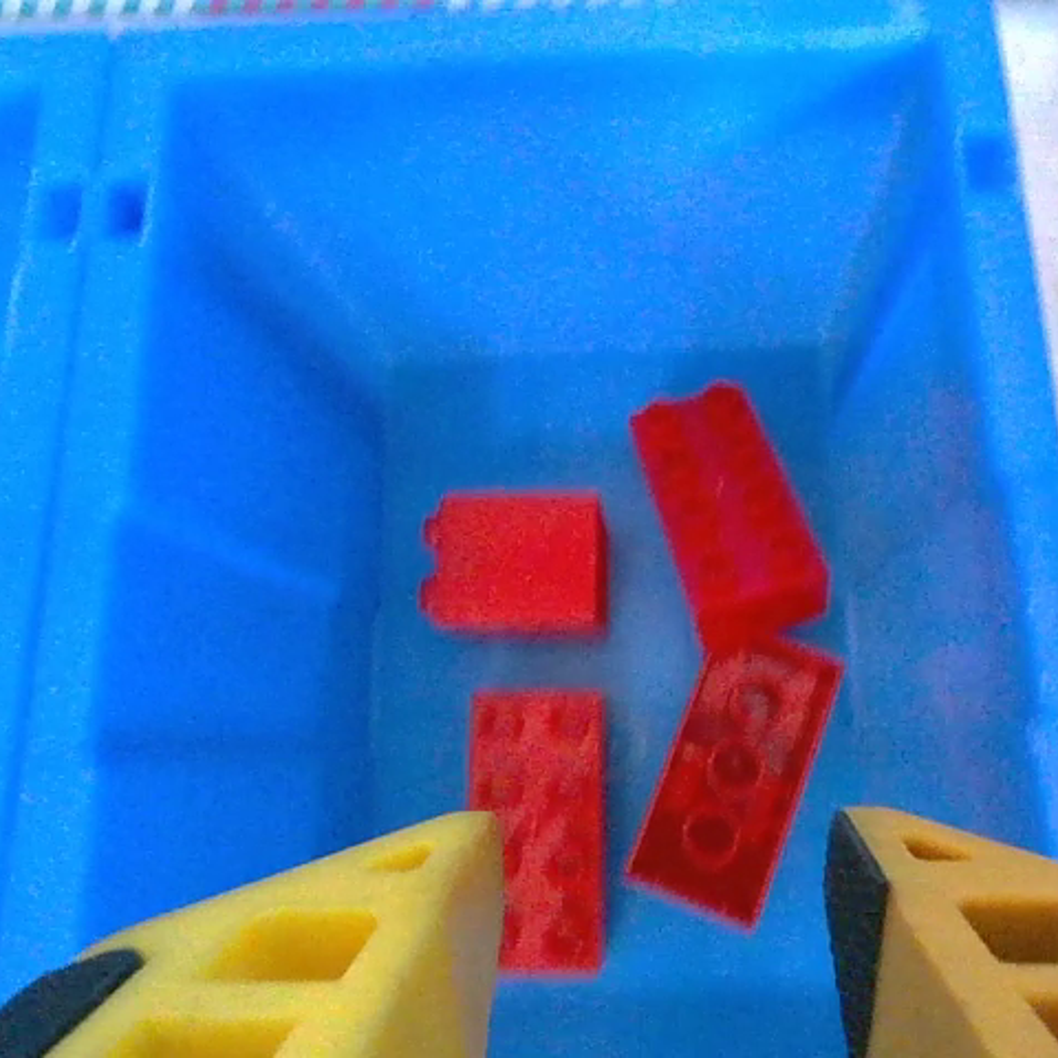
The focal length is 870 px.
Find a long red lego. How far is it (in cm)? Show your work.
Location: (759, 710)
Endpoints: (690, 900), (786, 642)
Apparent size = sqrt((786 - 690)**2 + (900 - 642)**2) = 275 px
Physical size ~ 6.4 cm
Distance from the camera = focal length * physical size / apparent size = 870 * 6.4 / 275 = 20.2 cm
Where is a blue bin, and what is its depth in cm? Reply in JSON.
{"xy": [402, 258], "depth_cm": 20.5}
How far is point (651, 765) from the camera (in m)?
0.23
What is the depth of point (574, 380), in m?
0.25
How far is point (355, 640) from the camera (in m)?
0.23
